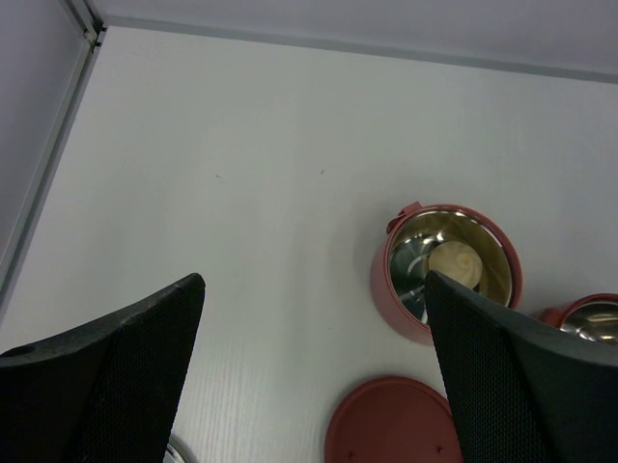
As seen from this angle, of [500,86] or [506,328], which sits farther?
[500,86]

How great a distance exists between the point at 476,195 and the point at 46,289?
1.697 ft

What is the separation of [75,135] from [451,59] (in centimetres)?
54.2

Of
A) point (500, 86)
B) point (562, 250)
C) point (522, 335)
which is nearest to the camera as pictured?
point (522, 335)

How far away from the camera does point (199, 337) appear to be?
401 mm

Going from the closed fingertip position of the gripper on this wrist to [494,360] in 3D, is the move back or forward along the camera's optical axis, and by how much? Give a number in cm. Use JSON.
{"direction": "back", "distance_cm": 6.0}

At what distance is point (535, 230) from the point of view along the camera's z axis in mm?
474

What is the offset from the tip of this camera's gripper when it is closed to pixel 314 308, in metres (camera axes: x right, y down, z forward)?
(0.001, 0.065, 0.271)

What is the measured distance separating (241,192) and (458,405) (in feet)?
1.270

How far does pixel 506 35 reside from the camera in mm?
543

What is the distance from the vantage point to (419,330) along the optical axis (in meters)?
0.367

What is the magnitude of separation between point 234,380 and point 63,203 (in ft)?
0.950

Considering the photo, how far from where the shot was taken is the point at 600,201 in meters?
0.496

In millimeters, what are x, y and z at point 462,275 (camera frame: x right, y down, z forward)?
(158, 46, 406)

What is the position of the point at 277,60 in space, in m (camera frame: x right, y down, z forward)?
(-0.053, -0.247, 0.540)

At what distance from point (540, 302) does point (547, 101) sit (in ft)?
1.000

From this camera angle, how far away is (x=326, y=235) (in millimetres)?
451

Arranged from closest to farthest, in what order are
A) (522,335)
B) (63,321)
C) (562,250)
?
1. (522,335)
2. (63,321)
3. (562,250)

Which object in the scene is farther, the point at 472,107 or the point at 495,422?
the point at 472,107

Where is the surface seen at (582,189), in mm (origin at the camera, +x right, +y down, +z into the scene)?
(359, -58, 501)

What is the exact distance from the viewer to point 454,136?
1.691 ft

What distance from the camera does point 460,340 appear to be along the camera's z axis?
0.366ft

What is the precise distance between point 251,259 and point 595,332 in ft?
1.240

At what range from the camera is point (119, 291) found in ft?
1.349

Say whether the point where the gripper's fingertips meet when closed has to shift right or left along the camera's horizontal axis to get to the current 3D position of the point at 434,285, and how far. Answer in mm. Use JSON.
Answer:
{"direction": "right", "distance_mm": 45}

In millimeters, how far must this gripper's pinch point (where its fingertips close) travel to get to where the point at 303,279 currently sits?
284

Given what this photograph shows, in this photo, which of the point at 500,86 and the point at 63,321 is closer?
the point at 63,321
